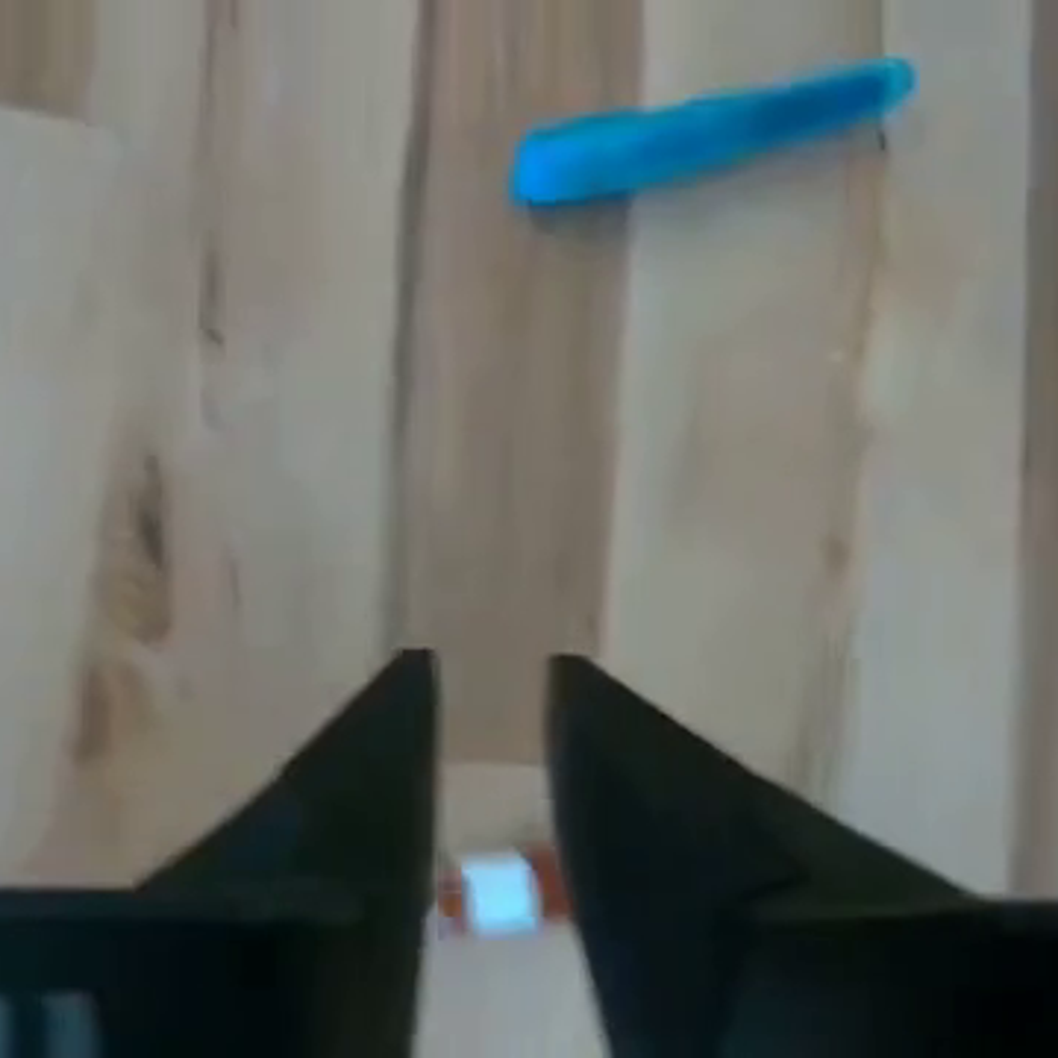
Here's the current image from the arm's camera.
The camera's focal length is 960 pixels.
- measured depth of the blue marker seen at 709,136 (cm): 17
